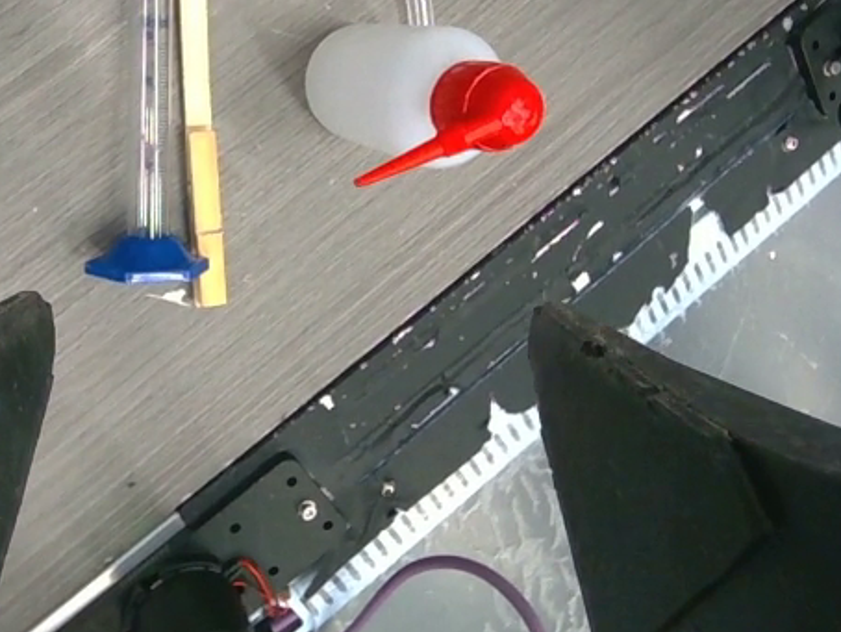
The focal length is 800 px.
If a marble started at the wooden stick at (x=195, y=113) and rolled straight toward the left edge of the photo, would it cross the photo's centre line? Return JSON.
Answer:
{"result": "no"}
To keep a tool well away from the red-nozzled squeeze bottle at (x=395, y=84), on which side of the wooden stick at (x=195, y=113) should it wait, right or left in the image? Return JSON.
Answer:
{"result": "left"}
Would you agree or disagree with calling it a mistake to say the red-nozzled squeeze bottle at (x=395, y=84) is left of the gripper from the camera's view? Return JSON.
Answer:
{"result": "agree"}
